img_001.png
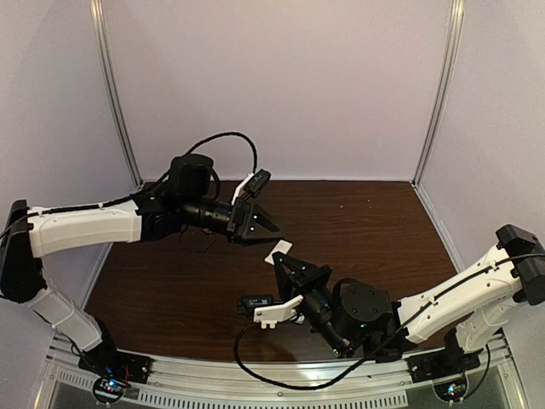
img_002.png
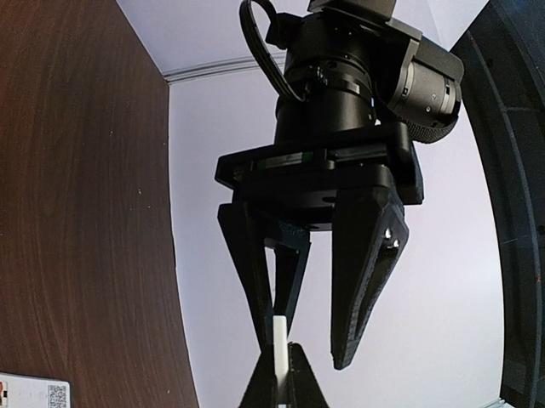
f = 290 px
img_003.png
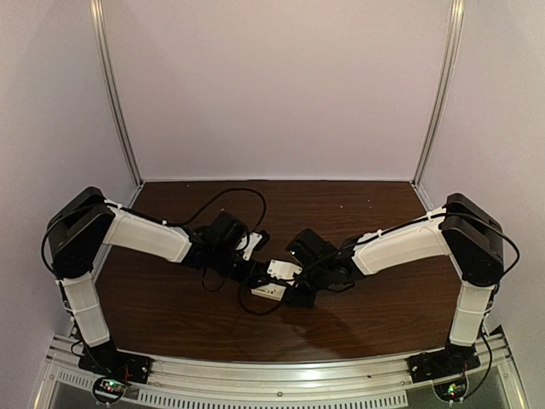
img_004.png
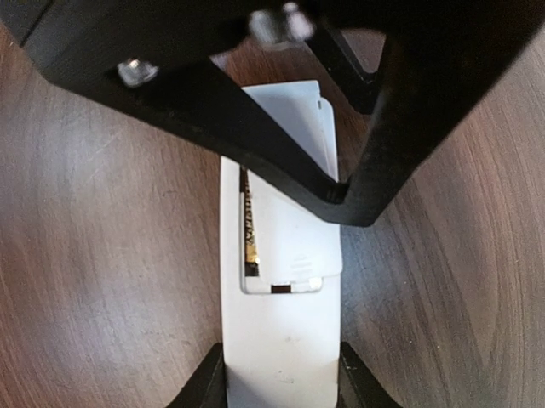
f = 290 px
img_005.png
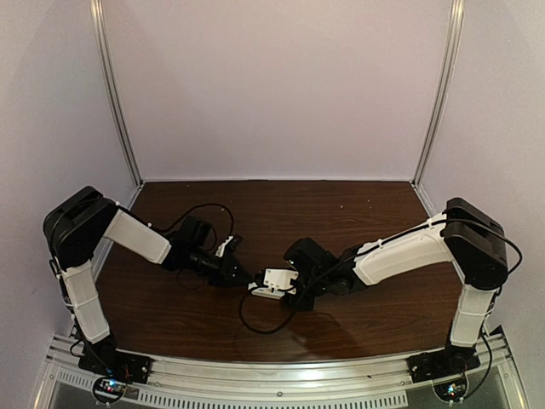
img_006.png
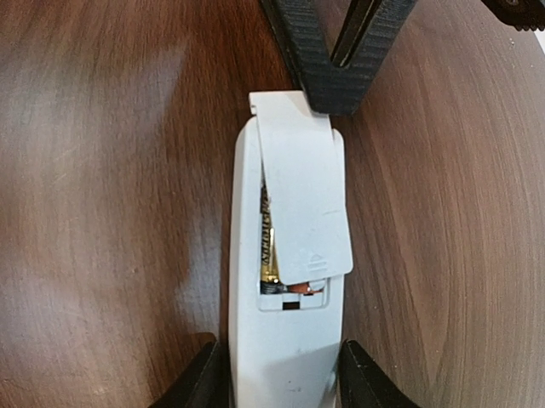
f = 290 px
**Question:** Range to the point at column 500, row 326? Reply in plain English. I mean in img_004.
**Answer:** Looking through the camera, the point at column 500, row 326 is about 102 millimetres away.

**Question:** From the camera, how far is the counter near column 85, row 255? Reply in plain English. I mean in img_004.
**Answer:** Seen from the camera, the counter near column 85, row 255 lies at a depth of 96 millimetres.

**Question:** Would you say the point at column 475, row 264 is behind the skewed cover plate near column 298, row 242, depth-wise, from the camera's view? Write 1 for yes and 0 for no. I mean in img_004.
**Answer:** 1

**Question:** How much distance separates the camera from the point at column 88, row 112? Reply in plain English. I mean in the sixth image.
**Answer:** Seen from the camera, the point at column 88, row 112 lies at a depth of 90 millimetres.

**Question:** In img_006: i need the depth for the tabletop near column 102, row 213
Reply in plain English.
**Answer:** The camera sees the tabletop near column 102, row 213 at a depth of 88 millimetres.

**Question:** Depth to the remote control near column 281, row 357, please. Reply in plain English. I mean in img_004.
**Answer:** In camera coordinates, the remote control near column 281, row 357 has a depth of 76 millimetres.

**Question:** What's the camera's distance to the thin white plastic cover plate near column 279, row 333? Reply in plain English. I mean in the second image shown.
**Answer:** The thin white plastic cover plate near column 279, row 333 has a depth from the camera of 83 millimetres.

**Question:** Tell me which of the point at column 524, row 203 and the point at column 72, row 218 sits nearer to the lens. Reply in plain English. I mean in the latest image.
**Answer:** When the point at column 524, row 203 and the point at column 72, row 218 are compared by distance to the camera, the closer is the point at column 72, row 218.

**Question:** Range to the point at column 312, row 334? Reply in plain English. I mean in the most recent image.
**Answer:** The depth of the point at column 312, row 334 is 83 millimetres.

